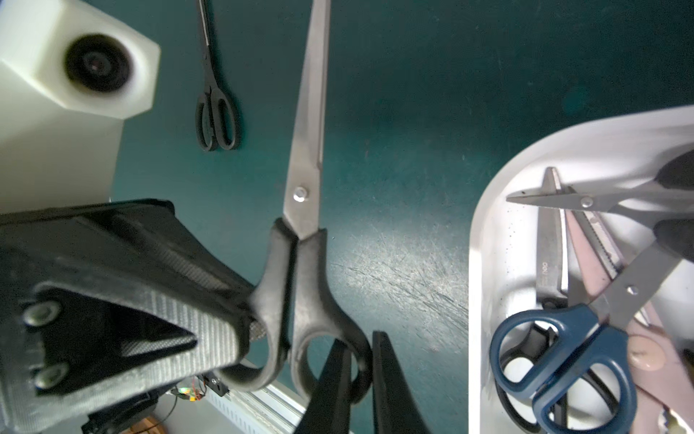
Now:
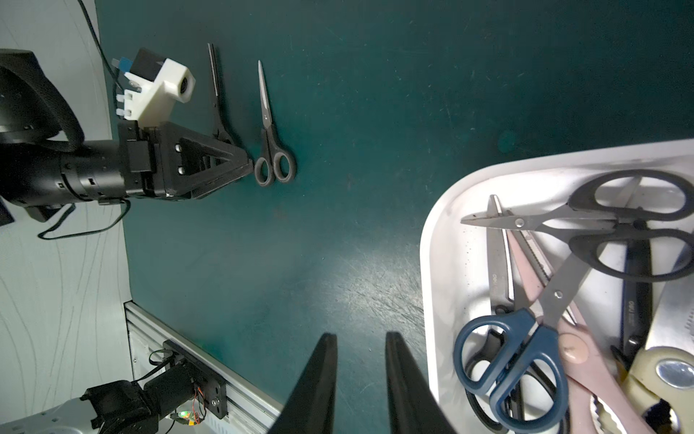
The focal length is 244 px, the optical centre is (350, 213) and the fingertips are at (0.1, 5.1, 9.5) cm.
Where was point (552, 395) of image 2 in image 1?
[610, 403]
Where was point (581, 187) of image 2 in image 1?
[677, 158]
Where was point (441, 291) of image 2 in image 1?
[487, 281]
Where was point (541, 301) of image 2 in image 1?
[608, 297]
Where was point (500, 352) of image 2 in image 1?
[550, 352]
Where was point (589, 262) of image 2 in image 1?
[685, 253]
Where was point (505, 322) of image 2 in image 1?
[559, 319]
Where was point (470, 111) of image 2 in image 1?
[530, 60]
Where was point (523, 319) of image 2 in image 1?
[584, 317]
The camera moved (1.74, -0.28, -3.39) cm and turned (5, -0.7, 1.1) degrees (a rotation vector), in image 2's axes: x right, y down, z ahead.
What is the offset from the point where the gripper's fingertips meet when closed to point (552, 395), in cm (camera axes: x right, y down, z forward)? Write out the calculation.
Match in image 1: (610, 403)
Lens distortion: small
Corrected for the turn = (610, 403) rotated by (-5, 0.7, -1.1) degrees = (641, 437)
Disparity in x = 641 − 552 = 89 px
Pixels from centre = 641 − 350 = 291 px
Depth = (focal length × move right − pixels from centre × move ahead) / disparity = (244 × 1.74 − 291 × (-3.39)) / 89 = (424.56 − (-986.49)) / 89 = 1411.05 / 89 = 15.9 cm
Right of the camera ≈ 13.2 cm
Down from the camera ≈ 11.2 cm
Offset = (right, down, depth) − fingertips = (13.2, 11.2, 15.9) − (0.1, 5.1, 9.5) = (13.1, 6.1, 6.4) cm
Would the fingertips close on that exact spot? no
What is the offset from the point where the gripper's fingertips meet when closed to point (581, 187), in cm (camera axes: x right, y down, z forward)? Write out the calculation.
Match in image 1: (677, 158)
Lens distortion: small
Corrected for the turn = (677, 158) rotated by (-5, 0.7, -1.1) degrees = (679, 173)
Disparity in x = 679 − 581 = 98 px
Pixels from centre = 679 − 350 = 329 px
Depth = (focal length × move right − pixels from centre × move ahead) / disparity = (244 × 1.74 − 329 × (-3.39)) / 98 = (424.56 − (-1115.31)) / 98 = 1539.87 / 98 = 15.7 cm
Right of the camera ≈ 15.0 cm
Down from the camera ≈ -1.6 cm
Offset = (right, down, depth) − fingertips = (15.0, -1.6, 15.7) − (0.1, 5.1, 9.5) = (14.9, -6.7, 6.2) cm
Would the fingertips close on that exact spot? no
